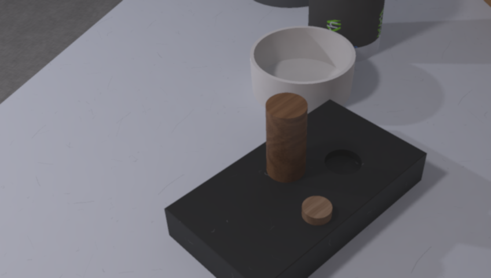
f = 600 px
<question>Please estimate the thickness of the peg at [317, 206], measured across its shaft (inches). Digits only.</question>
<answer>0.7</answer>
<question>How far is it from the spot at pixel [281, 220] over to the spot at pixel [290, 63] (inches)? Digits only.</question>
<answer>8.0</answer>
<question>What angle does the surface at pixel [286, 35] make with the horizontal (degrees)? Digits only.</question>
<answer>89</answer>
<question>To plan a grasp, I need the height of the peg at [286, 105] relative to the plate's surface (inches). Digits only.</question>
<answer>2.1</answer>
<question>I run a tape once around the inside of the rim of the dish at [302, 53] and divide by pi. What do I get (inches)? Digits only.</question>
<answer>3.1</answer>
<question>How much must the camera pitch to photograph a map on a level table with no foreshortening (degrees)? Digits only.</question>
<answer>49</answer>
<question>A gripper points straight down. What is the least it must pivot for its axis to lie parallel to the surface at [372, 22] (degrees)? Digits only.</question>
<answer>0</answer>
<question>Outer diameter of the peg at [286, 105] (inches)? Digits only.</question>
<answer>1.0</answer>
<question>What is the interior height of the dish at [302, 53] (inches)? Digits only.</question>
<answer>1.2</answer>
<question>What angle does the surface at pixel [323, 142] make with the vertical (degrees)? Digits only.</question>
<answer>90</answer>
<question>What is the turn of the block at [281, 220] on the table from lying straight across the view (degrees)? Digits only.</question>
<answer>43</answer>
